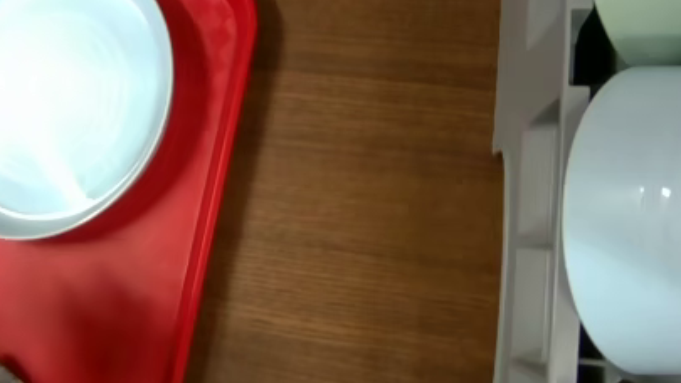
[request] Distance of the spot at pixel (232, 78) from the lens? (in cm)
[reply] 32.0 centimetres.
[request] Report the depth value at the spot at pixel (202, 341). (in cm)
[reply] 30.4 centimetres.
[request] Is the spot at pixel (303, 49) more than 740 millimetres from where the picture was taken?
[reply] Nope.
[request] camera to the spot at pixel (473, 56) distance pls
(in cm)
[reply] 31.3 centimetres.
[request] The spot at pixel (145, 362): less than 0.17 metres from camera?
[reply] Nope.
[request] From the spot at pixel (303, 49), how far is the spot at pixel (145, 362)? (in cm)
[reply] 20.4 centimetres.
